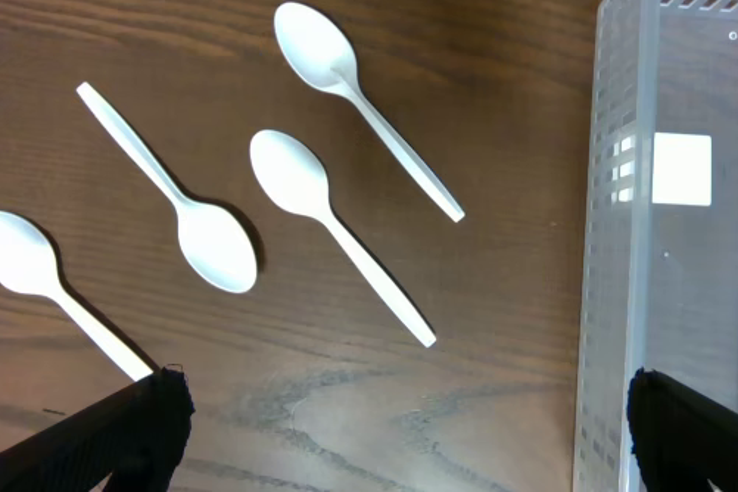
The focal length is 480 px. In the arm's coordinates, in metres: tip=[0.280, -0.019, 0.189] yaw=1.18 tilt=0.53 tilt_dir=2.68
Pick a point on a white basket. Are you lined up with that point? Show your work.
White basket: pixel (729, 246)
Spot straight below the gripper: (388, 306)
Error right in the image ~ 0.215 m
Error up in the image ~ 0.039 m
Image right, in the arm's axes = (cos(yaw), sin(yaw)) = (cos(1.18), sin(1.18)) = (0.381, 0.925)
Image up, in the arm's axes = (-sin(yaw), cos(yaw)) = (-0.925, 0.381)
Move = error right * image right + error up * image up = 0.215 * (0.381, 0.925) + 0.039 * (-0.925, 0.381) = (0.046, 0.214) m
Goal = tip + move = (0.280, -0.019) + (0.046, 0.214) = (0.326, 0.195) m
Length of the move = sqrt(0.046**2 + 0.214**2) = 0.219 m
Lined up (within 0.02 m)? 0.219 >= 0.02, so no
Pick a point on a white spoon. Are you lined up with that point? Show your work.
White spoon: pixel (15, 249)
Spot straight below the gripper: (388, 306)
Error right in the image ~ -0.229 m
Error up in the image ~ 0.032 m
Image right, in the arm's axes = (cos(yaw), sin(yaw)) = (cos(1.18), sin(1.18)) = (0.381, 0.925)
Image up, in the arm's axes = (-sin(yaw), cos(yaw)) = (-0.925, 0.381)
Move = error right * image right + error up * image up = -0.229 * (0.381, 0.925) + 0.032 * (-0.925, 0.381) = (-0.117, -0.200) m
Goal = tip + move = (0.280, -0.019) + (-0.117, -0.200) = (0.163, -0.219) m
Length of the move = sqrt((-0.117)**2 + (-0.200)**2) = 0.232 m
Lined up (within 0.02 m)? 0.232 >= 0.02, so no
